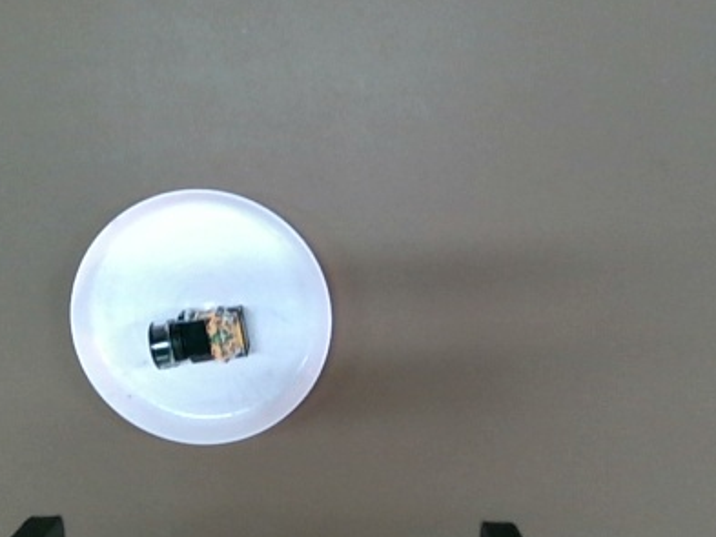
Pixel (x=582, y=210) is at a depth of 511 mm.
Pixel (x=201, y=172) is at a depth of 496 mm.
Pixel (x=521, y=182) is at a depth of 507 mm.
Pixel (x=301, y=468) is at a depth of 531 mm.
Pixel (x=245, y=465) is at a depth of 529 mm.
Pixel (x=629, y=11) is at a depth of 493 mm.
